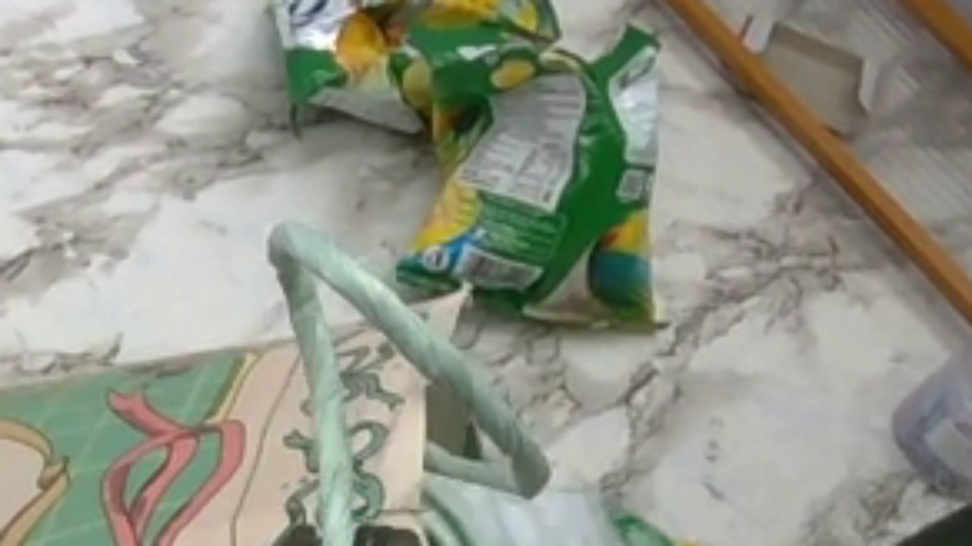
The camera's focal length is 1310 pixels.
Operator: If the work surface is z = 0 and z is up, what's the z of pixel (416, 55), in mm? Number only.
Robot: 66
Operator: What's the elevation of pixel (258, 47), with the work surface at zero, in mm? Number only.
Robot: 0
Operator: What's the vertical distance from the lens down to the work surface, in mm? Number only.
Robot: 428
